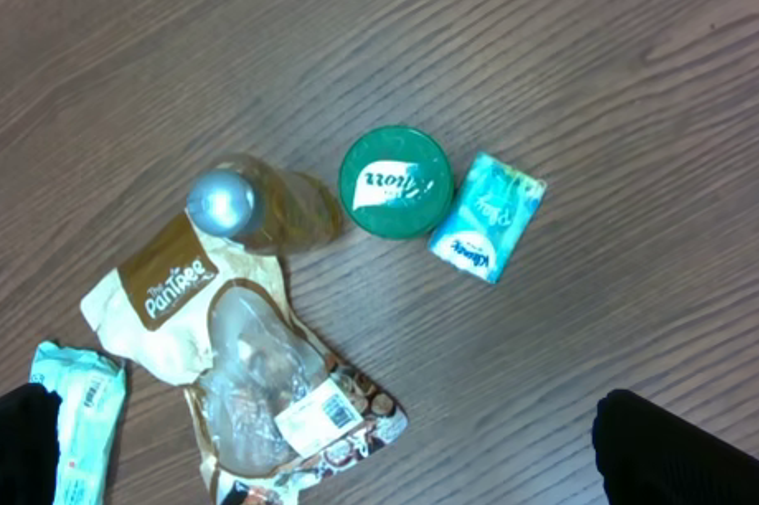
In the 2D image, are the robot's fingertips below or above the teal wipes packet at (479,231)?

below

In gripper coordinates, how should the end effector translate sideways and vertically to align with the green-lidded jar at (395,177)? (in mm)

29 right, 32 down

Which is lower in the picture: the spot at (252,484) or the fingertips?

the spot at (252,484)

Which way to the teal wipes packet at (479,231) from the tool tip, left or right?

right

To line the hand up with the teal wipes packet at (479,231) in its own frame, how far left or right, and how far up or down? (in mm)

90 right, 82 down

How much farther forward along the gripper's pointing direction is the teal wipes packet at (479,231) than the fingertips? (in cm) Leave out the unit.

24.5

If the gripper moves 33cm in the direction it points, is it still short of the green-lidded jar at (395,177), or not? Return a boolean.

false

